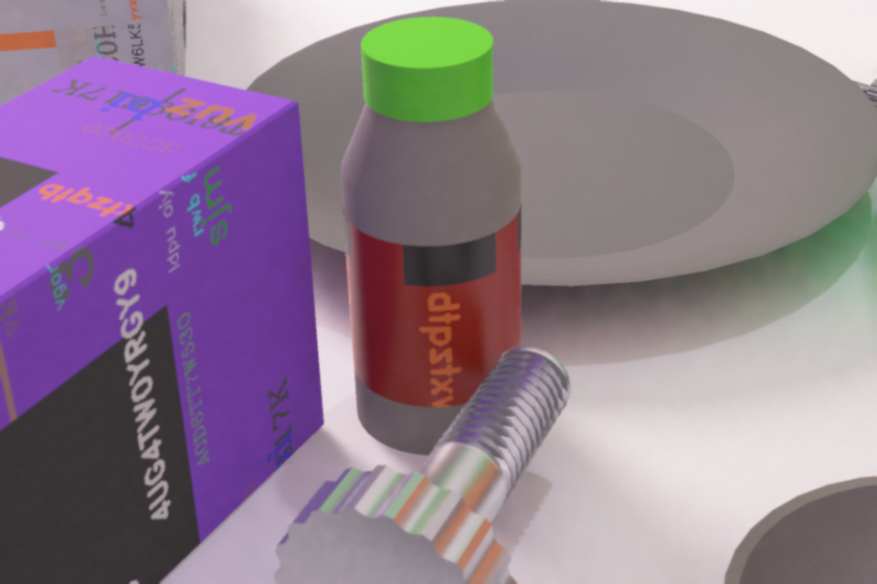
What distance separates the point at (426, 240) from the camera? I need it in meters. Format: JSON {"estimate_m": 0.355}
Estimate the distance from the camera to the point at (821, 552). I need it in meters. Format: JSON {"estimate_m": 0.327}
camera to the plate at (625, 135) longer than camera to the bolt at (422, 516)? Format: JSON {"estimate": true}
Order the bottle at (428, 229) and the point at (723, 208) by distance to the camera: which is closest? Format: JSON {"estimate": "bottle at (428, 229)"}
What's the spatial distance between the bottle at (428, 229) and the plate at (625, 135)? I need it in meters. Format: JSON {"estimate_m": 0.193}
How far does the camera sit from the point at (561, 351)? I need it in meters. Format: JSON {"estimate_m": 0.426}
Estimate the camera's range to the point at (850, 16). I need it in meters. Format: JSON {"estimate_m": 0.627}
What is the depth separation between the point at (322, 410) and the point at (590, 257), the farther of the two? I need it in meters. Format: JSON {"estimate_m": 0.063}
